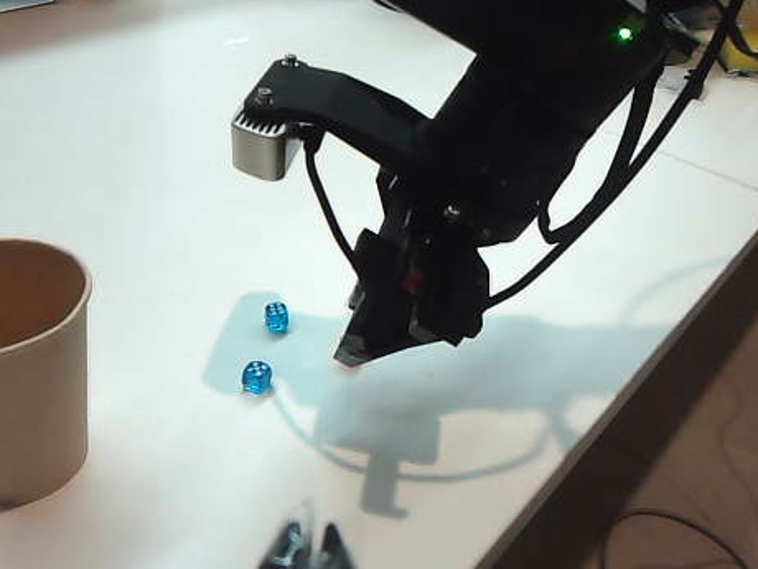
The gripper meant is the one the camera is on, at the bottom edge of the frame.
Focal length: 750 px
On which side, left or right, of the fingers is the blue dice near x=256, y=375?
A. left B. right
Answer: A
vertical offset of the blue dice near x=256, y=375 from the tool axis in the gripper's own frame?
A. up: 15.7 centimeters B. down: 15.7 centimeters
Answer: B
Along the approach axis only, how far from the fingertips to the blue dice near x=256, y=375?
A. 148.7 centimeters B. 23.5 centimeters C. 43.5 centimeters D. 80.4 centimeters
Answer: B
